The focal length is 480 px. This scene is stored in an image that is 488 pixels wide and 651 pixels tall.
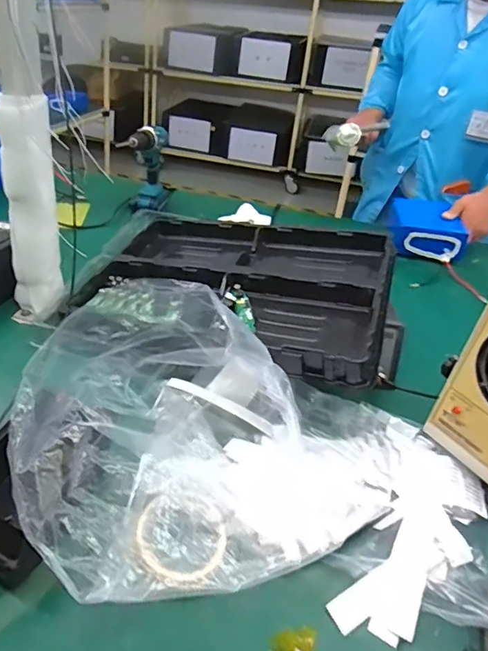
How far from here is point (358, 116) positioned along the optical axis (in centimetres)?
142.7

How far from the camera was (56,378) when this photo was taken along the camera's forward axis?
0.586 metres

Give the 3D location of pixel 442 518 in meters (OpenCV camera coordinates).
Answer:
(0.206, 0.194, 0.596)

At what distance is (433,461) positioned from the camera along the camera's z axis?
0.660 metres

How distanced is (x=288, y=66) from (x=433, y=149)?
153.4cm

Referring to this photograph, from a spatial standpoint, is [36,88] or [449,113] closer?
[36,88]

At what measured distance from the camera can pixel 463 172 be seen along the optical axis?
1.221 metres

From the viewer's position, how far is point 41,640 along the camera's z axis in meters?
0.460

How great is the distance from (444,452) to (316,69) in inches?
97.83

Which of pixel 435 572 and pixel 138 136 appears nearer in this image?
pixel 435 572

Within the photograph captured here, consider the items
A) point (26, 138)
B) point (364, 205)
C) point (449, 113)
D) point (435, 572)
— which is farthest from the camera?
point (364, 205)

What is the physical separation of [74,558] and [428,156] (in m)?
1.176

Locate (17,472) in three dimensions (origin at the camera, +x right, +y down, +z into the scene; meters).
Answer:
(-0.217, 0.134, 0.474)

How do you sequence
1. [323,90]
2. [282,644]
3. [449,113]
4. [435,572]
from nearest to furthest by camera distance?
[282,644] → [435,572] → [449,113] → [323,90]

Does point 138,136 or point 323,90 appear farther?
point 323,90

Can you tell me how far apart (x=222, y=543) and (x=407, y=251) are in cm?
75.8

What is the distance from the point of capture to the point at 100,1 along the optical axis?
185.6 cm

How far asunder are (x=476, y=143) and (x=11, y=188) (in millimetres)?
1054

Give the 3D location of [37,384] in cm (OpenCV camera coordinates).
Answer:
(-24.5, 6.4, 56.9)

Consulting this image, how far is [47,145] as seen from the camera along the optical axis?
2.144ft

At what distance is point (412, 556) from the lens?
56.1 cm

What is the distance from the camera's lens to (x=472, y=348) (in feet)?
1.936

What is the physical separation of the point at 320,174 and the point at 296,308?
2186mm
